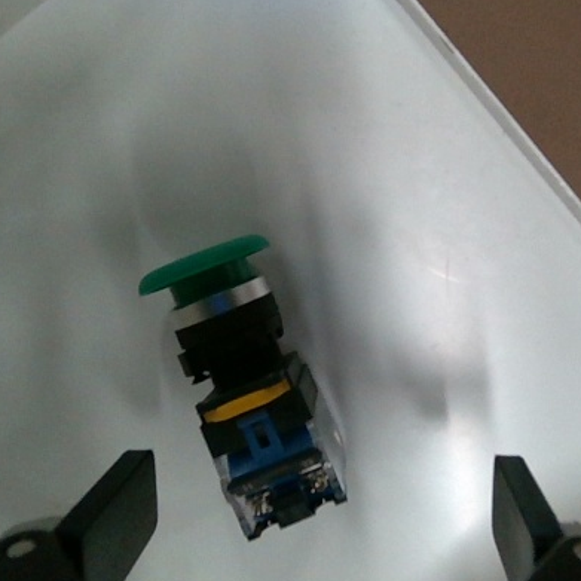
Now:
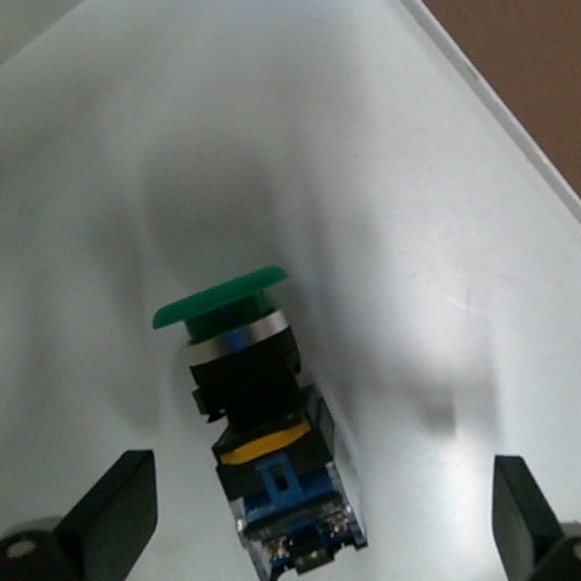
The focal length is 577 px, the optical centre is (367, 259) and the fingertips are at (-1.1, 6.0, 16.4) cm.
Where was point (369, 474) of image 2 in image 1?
[359, 451]
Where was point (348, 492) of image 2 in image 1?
[328, 449]
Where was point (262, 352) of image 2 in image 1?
[244, 316]
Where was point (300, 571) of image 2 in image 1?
[282, 525]
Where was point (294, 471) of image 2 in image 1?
[275, 429]
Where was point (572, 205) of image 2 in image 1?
[549, 177]
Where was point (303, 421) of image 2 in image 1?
[283, 380]
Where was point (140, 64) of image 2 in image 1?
[128, 45]
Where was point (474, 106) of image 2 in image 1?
[451, 80]
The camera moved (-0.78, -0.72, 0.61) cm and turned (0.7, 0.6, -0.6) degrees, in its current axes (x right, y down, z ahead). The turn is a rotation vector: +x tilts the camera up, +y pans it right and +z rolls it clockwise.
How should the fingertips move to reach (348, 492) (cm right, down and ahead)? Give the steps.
Match in image 1: (328, 449)
Lens distortion: small
With the camera's turn undone = (328, 449) rotated by (-0.7, -0.6, 0.6) degrees = (320, 457)
Shift in y = 457 − 492 = -35 px
Pixels from centre = 457 − 259 = 198 px
Depth = (focal length × move down − pixels from centre × move ahead) / shift = (577 × (-0.72) − 198 × 0.61) / (-35) = (-415.44 − 120.78) / (-35) = -536.22 / (-35) = 15.3 cm
Right of the camera = (x − centre x) × depth / focal length = (348 − 367) × 15.3 / 577 = -0.5 cm
Down from the camera = (y − centre y) × depth / focal length = (492 − 259) × 15.3 / 577 = 6.2 cm
Offset = (right, down, depth) − fingertips = (-0.5, 6.2, 15.3) − (-1.1, 6.0, 16.4) = (0.6, 0.2, -1.1) cm
Between the fingers? yes
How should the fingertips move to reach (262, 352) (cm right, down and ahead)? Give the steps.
Match in image 1: (244, 316)
Lens distortion: small
With the camera's turn undone = (244, 316) rotated by (-0.7, -0.6, 0.6) degrees = (237, 322)
Shift in y = 322 − 352 = -30 px
Pixels from centre = 322 − 259 = 63 px
Depth = (focal length × move down − pixels from centre × move ahead) / shift = (577 × (-0.72) − 63 × 0.61) / (-30) = (-415.44 − 38.43) / (-30) = -453.87 / (-30) = 15.1 cm
Right of the camera = (x − centre x) × depth / focal length = (262 − 367) × 15.1 / 577 = -2.7 cm
Down from the camera = (y − centre y) × depth / focal length = (352 − 259) × 15.1 / 577 = 2.4 cm
Offset = (right, down, depth) − fingertips = (-2.7, 2.4, 15.1) − (-1.1, 6.0, 16.4) = (-1.6, -3.6, -1.3) cm
Between the fingers? no
